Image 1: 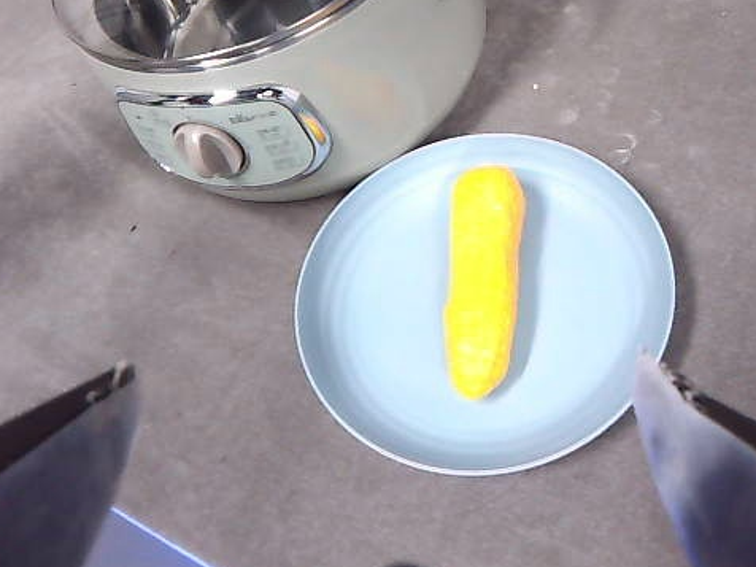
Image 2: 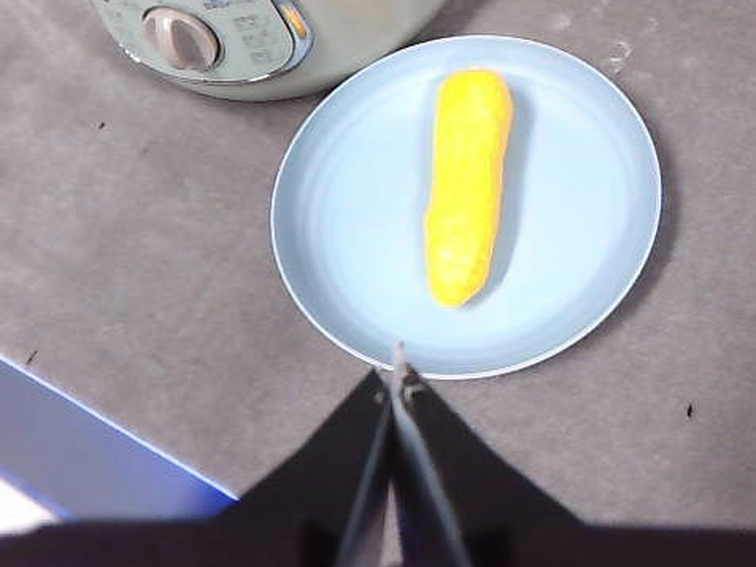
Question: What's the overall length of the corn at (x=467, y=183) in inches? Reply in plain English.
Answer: Tip to tip, the corn at (x=467, y=183) measures about 5.1 inches.

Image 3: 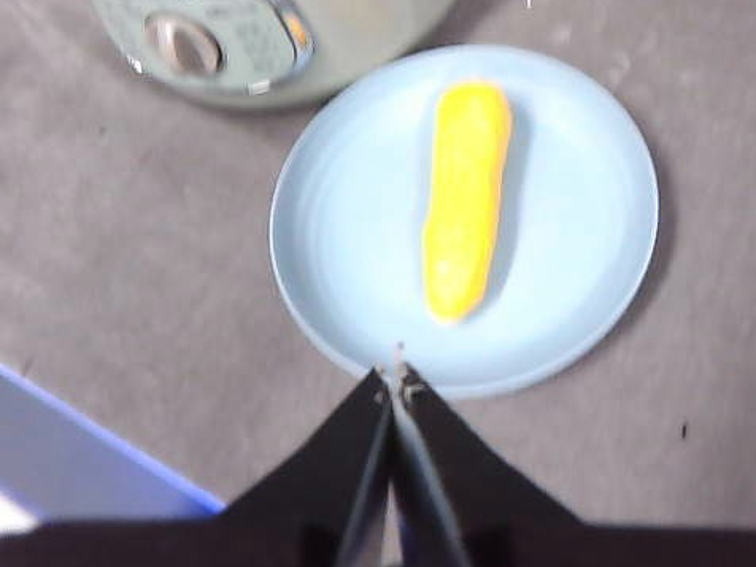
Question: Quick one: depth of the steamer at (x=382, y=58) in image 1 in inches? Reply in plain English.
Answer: Along the camera's viewing axis, the steamer at (x=382, y=58) in image 1 is 15.0 inches out.

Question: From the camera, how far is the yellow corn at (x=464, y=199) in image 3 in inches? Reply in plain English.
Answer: Measured from the camera, the yellow corn at (x=464, y=199) in image 3 is 14.1 inches away.

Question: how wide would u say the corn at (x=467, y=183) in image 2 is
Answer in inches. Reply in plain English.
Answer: The true width of the corn at (x=467, y=183) in image 2 is 1.4 inches.

